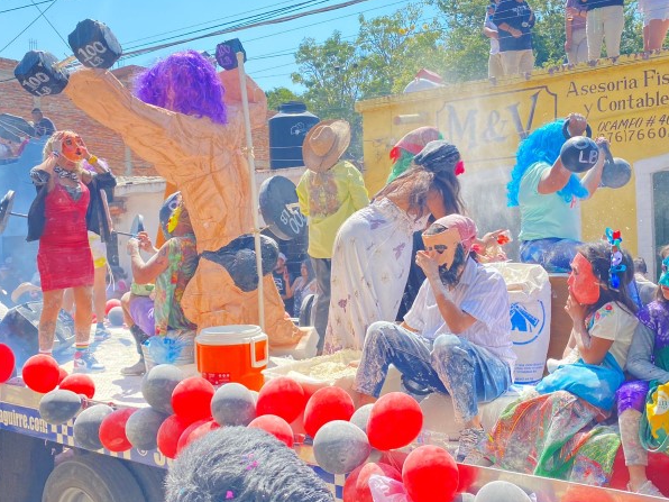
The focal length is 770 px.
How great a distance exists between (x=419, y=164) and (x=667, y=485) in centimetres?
207

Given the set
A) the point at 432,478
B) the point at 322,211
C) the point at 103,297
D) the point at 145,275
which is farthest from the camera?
the point at 103,297

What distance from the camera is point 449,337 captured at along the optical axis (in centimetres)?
279

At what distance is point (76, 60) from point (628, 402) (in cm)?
309

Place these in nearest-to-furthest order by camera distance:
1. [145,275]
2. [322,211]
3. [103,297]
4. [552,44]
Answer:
[145,275], [322,211], [103,297], [552,44]

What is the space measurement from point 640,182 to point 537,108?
1.51 metres

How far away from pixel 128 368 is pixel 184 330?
1.62ft

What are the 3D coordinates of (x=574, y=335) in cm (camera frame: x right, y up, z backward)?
(89, -31, -286)

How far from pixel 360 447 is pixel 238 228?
231cm

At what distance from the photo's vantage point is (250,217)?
4.60m

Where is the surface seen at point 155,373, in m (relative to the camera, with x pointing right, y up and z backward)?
(-0.73, -0.50, -3.12)

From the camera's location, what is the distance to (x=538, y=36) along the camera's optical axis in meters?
17.9

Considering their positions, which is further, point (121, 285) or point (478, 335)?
point (121, 285)

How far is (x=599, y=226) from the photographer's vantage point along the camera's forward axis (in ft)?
29.5

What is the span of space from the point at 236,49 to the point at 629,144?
5.79 meters

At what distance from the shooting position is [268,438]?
180 cm

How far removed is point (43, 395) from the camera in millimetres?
3811

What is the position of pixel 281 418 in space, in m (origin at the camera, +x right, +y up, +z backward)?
(-0.19, -0.60, -2.75)

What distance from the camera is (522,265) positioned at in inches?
151

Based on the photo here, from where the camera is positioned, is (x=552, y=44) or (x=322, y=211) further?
(x=552, y=44)

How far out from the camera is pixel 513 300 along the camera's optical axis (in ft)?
12.1

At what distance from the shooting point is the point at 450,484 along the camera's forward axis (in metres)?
2.15

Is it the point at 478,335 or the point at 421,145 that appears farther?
the point at 421,145
